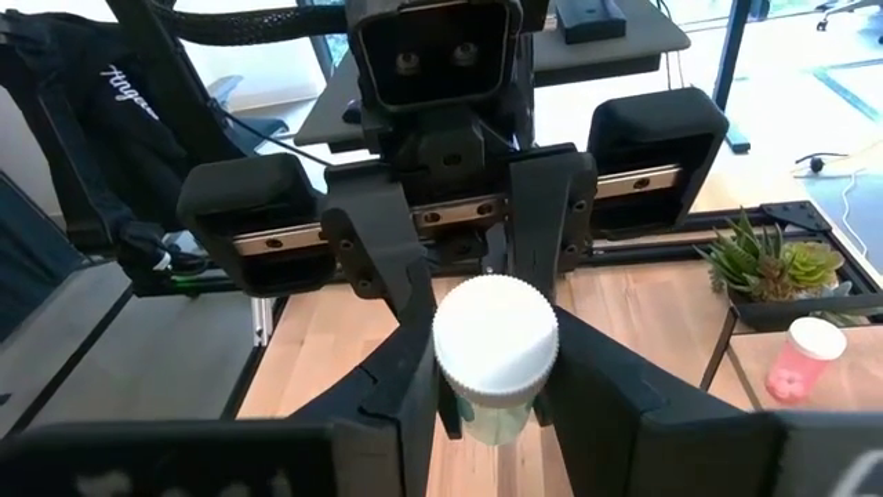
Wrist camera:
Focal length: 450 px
The physical width of the white cap comes out to 0.024 m.
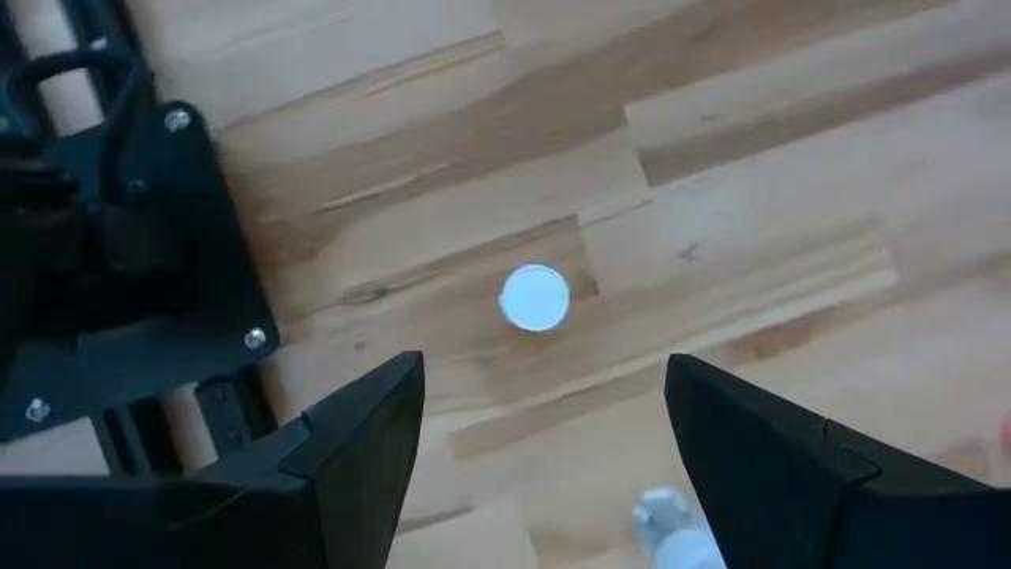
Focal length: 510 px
The physical width of the white-capped bottle comes out to 0.029 m.
